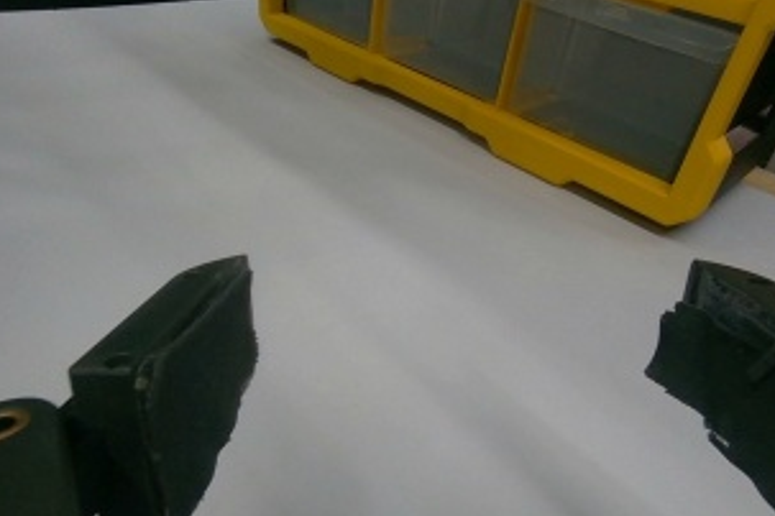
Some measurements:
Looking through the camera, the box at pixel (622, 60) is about 29.0 cm away.
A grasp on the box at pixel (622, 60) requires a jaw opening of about 10.8 cm.
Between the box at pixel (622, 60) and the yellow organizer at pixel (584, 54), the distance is 2.3 cm.
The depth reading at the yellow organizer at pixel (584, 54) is 30.5 cm.
